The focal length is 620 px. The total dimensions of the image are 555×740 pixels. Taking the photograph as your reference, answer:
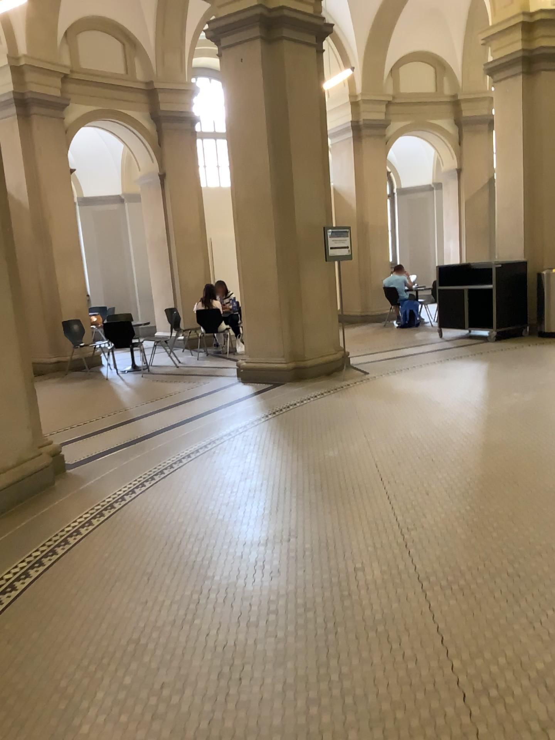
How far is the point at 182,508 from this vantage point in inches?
149

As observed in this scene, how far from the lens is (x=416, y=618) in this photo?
97.4 inches

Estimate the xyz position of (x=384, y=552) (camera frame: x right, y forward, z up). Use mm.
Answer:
(521, 3043, -907)

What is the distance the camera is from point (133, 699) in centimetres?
213

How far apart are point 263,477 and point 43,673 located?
2.12 metres

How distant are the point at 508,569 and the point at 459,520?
1.81 feet

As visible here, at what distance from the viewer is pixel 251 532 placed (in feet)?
11.1

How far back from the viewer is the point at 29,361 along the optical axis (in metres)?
4.53

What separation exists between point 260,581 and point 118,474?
6.50 ft

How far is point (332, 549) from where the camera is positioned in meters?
3.12

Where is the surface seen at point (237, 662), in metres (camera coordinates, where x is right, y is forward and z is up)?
(-0.15, 2.30, -1.09)

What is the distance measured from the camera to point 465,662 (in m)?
2.19

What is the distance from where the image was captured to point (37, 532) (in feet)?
11.9

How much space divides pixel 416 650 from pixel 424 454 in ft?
7.51

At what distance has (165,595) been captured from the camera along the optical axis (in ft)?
9.18

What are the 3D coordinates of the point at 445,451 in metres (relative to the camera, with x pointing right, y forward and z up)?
(1.21, 4.49, -0.60)

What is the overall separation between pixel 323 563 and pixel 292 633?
566 mm
